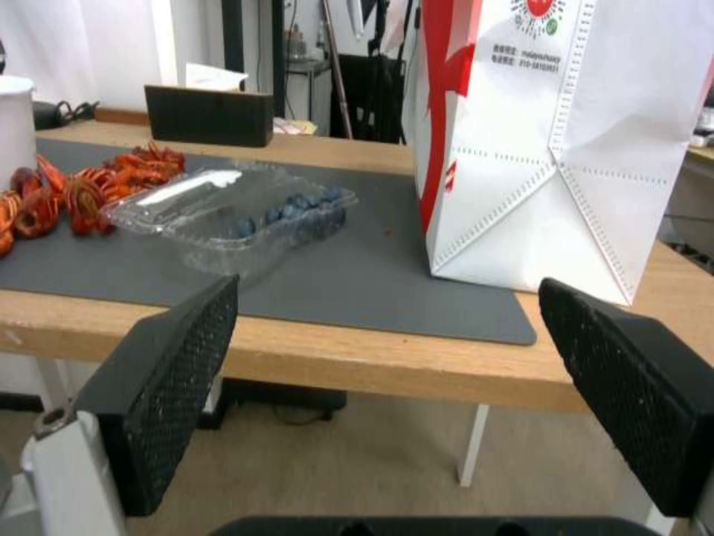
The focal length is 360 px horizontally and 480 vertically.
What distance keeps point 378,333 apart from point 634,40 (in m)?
0.268

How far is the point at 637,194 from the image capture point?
0.319 m

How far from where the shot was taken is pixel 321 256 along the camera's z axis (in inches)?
15.00

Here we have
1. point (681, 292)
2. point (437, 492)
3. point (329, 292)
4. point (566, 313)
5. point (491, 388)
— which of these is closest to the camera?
point (566, 313)

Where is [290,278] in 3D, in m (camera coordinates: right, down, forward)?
(-0.065, 0.005, 0.341)

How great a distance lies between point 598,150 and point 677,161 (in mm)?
65

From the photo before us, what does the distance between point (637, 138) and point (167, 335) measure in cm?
37.1

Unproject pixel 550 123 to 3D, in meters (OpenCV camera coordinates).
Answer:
(0.166, -0.096, 0.309)

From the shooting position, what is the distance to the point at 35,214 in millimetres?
353

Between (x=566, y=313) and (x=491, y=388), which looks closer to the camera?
(x=566, y=313)

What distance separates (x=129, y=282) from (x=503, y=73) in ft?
1.142

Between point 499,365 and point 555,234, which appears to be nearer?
point 499,365

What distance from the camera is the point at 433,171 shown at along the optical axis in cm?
37.4

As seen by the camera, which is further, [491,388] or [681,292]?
[681,292]

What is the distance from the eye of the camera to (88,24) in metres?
0.776

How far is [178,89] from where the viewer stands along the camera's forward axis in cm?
68.3

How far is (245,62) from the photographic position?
1053 millimetres

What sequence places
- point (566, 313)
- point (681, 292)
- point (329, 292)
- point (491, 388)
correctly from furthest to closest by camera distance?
point (681, 292)
point (329, 292)
point (491, 388)
point (566, 313)

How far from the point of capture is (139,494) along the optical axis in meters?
0.071

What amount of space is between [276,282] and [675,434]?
0.296 m

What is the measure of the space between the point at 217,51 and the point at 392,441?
104.7 cm

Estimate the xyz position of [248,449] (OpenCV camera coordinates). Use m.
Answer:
(-0.351, 0.424, 1.133)

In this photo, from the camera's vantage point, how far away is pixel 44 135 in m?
0.678
